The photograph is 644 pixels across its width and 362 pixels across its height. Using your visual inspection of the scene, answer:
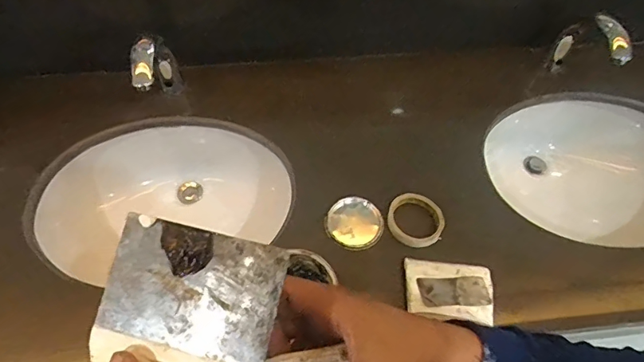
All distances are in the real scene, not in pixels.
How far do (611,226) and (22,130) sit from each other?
124.7 centimetres

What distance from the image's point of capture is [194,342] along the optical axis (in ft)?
0.73

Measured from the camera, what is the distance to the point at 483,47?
3.649ft

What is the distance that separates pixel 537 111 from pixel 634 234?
33.6cm

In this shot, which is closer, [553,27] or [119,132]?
[119,132]

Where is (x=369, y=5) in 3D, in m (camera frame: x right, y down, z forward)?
(0.091, -0.334, 0.855)

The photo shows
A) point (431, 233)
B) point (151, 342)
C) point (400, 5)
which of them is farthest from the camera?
point (400, 5)

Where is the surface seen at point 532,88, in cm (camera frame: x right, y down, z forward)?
(52.1, -22.9, 110.7)

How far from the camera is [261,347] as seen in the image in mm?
221

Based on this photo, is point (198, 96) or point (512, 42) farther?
point (512, 42)

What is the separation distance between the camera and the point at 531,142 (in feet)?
3.53

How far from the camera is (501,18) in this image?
3.400ft

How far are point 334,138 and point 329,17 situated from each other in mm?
245

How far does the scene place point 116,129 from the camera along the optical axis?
32.27 inches

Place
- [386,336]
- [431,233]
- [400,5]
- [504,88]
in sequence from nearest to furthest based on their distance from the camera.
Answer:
[386,336]
[431,233]
[400,5]
[504,88]

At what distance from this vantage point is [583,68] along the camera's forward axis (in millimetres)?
938

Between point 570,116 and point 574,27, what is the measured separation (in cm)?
26.6

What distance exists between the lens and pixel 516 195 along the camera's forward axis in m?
0.99

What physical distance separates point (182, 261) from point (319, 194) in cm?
73.2

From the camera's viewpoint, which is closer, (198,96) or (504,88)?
(198,96)

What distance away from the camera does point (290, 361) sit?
0.28m

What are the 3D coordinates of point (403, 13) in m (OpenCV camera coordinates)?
(0.155, -0.319, 0.853)

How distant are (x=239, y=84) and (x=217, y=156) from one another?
18.2cm
